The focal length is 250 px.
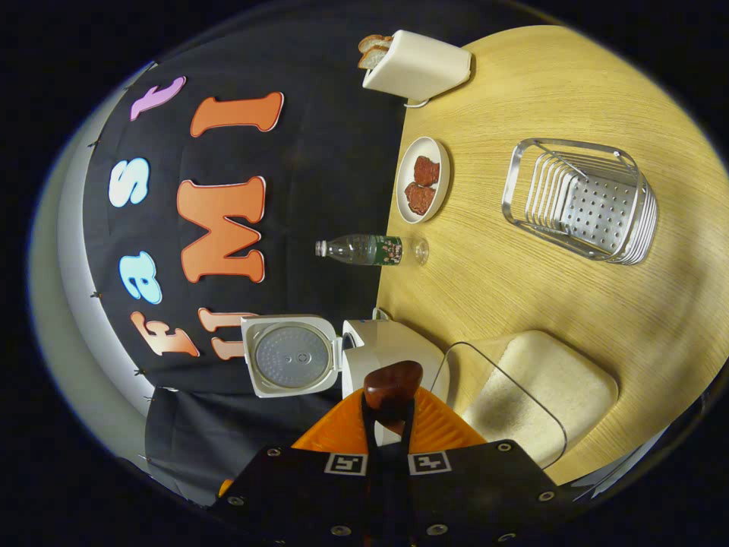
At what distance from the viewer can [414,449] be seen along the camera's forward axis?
6.7 centimetres

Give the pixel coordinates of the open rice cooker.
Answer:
(394, 346)

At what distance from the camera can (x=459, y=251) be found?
382mm

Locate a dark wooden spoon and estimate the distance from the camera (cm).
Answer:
[392, 386], 10.0 cm

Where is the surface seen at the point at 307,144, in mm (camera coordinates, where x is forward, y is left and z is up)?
(605, 172, 424)

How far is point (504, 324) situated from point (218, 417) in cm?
126.5

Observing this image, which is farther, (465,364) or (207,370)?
(207,370)

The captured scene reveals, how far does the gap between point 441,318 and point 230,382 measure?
1076mm

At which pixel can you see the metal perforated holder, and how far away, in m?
[584,201], 0.151 m

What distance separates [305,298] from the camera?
82.5 cm

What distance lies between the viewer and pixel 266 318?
1.604ft

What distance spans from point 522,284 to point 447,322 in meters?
0.197

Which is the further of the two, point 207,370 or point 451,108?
point 207,370

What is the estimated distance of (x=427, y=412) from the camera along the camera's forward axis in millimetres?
95

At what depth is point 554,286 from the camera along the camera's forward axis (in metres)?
0.198

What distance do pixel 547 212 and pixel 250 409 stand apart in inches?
51.12

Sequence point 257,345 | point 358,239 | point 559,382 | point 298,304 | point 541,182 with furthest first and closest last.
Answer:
1. point 298,304
2. point 257,345
3. point 358,239
4. point 541,182
5. point 559,382

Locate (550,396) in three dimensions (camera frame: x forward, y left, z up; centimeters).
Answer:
(14.8, -17.1, -13.0)

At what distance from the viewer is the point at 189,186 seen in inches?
21.88

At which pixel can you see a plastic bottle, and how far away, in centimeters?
(364, 249), 43.7 centimeters

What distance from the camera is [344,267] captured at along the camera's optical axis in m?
0.806
